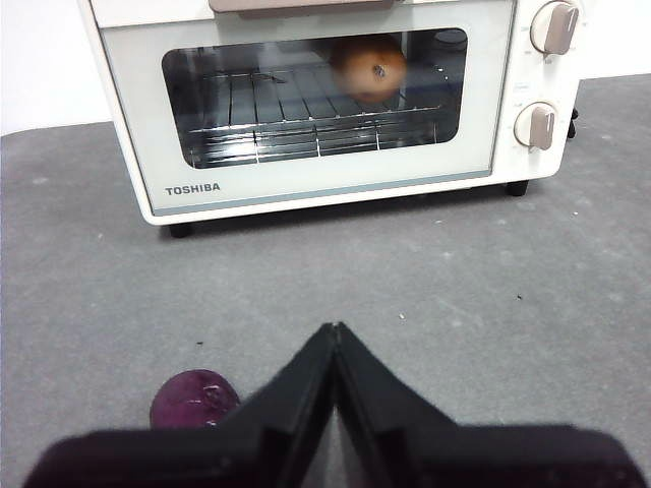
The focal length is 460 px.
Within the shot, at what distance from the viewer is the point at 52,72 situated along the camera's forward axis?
677 millimetres

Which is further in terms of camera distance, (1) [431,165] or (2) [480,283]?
(1) [431,165]

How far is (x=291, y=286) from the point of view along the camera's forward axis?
0.345 meters

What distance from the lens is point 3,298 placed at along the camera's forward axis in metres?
0.351

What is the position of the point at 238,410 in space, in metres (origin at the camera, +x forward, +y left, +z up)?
(0.086, 0.018, -0.031)

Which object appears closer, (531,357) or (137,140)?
(531,357)

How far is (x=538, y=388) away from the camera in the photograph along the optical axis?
256mm

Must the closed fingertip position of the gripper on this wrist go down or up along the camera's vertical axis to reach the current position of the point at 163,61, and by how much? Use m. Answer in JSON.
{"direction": "up", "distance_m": 0.155}

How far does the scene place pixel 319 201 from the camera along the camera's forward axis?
1.288ft

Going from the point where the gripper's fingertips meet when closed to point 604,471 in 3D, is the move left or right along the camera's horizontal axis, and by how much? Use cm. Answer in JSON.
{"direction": "right", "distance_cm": 2.9}

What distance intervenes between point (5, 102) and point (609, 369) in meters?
0.820

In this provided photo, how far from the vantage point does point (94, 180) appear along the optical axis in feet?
1.748

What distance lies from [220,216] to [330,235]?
0.094 m

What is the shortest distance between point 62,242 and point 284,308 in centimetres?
23.3

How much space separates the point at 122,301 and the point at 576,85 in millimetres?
390

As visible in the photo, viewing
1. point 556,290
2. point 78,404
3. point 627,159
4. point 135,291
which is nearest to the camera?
point 78,404

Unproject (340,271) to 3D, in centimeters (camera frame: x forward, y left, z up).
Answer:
(35.6, -0.5, -2.1)

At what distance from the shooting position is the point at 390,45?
33.9 cm

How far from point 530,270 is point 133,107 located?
1.023 feet

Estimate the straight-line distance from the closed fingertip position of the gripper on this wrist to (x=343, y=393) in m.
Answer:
0.019

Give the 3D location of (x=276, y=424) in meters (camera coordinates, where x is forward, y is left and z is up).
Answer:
(0.079, 0.010, -0.031)

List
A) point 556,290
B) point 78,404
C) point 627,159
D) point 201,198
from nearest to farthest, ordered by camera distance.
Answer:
point 78,404 → point 556,290 → point 201,198 → point 627,159

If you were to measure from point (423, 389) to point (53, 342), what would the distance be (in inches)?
9.54

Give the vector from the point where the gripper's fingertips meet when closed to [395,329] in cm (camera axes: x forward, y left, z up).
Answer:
(17.6, -3.9, -2.6)

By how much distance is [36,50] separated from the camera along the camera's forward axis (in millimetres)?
658

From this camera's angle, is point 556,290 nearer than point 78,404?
No

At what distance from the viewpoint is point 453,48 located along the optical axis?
0.347 m
